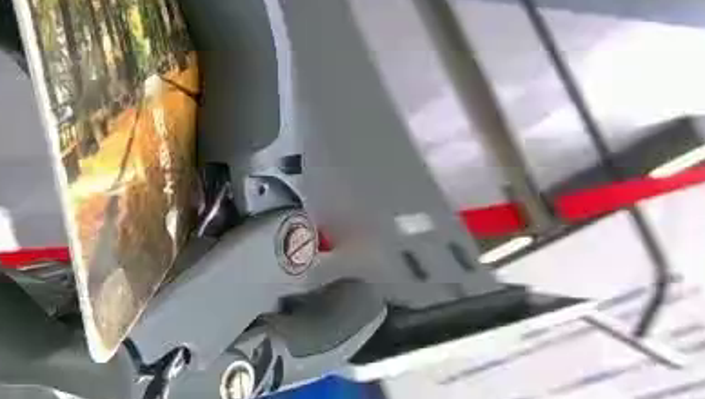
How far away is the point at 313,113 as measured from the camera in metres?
1.19

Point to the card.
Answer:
(88, 19)

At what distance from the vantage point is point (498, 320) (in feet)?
3.74

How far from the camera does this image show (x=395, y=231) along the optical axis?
1.15 m

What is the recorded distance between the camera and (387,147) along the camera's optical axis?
4.089ft

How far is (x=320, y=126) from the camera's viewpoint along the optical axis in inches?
46.42

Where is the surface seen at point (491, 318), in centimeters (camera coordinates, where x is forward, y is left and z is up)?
(113.6, -18.1, -15.8)

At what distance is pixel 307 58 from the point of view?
4.068 ft

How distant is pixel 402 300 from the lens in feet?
3.51

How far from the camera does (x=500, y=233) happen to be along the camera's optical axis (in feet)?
4.74
